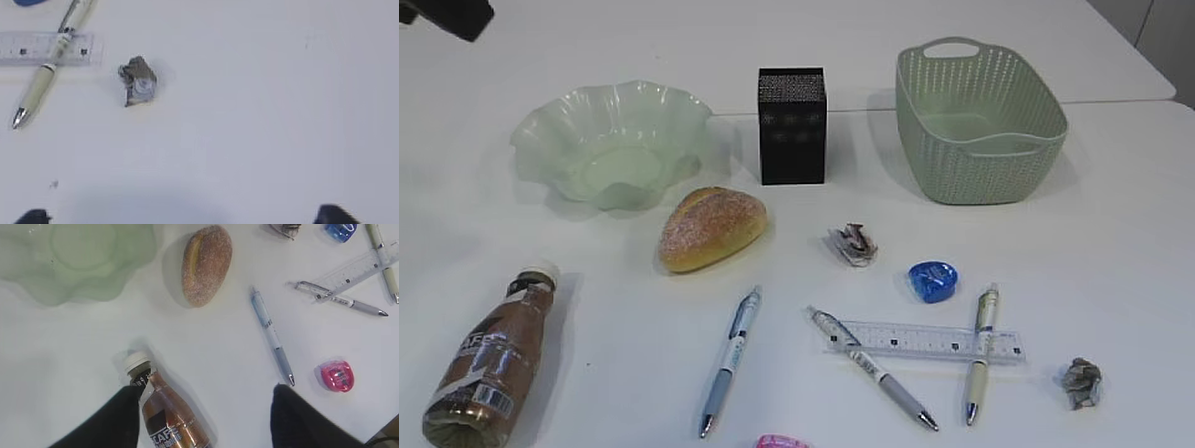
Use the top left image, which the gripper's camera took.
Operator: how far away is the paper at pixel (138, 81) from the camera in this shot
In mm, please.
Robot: 390 millimeters from the camera.
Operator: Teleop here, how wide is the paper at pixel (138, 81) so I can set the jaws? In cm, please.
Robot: Around 2.6 centimeters, I'd say.
